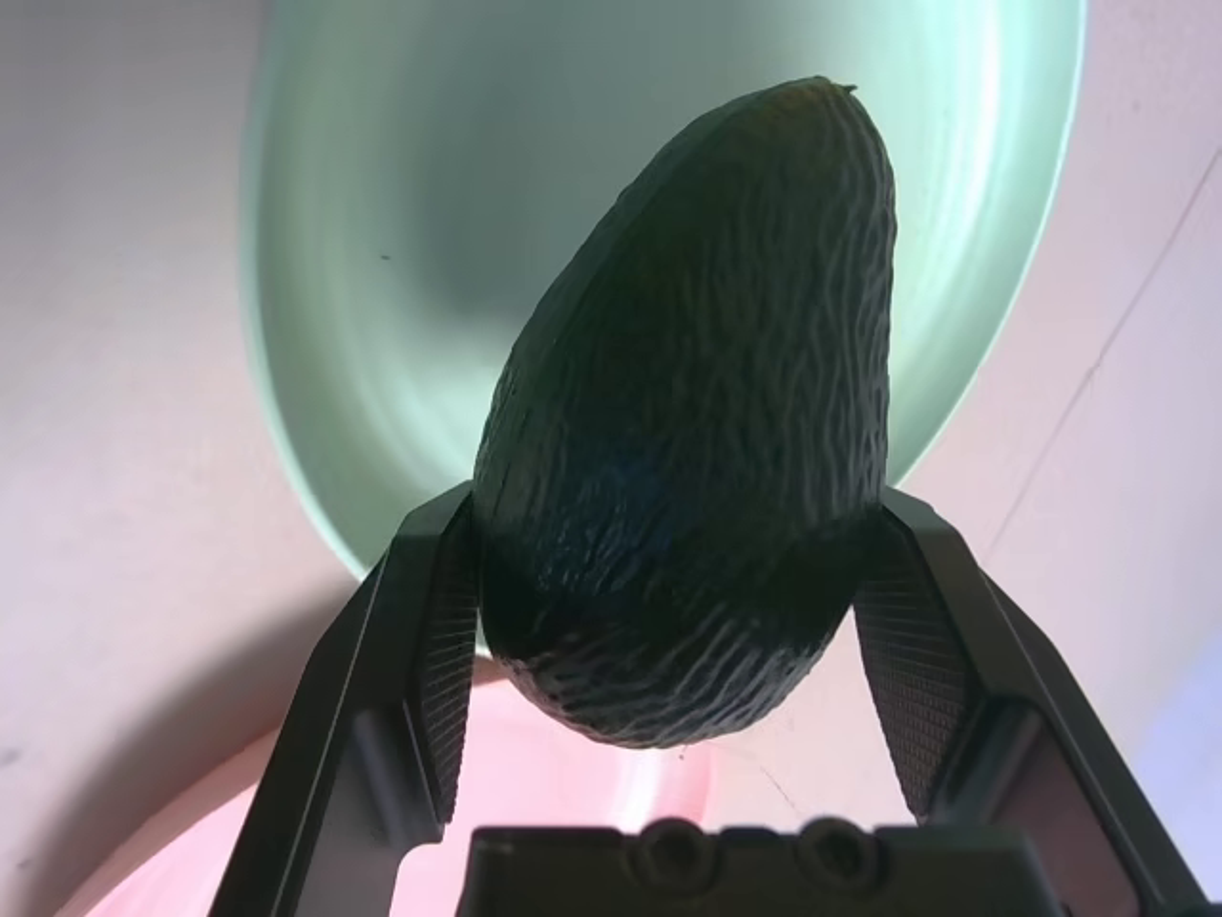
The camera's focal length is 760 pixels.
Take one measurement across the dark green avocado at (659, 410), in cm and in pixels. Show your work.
Real size ≈ 5.2 cm
Opposite edges: (491, 403), (886, 420)
Size in pixels = √((886 - 491)² + (420 - 403)²) = 395 px
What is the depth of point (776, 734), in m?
0.294
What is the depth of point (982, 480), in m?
0.286
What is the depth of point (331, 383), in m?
0.138
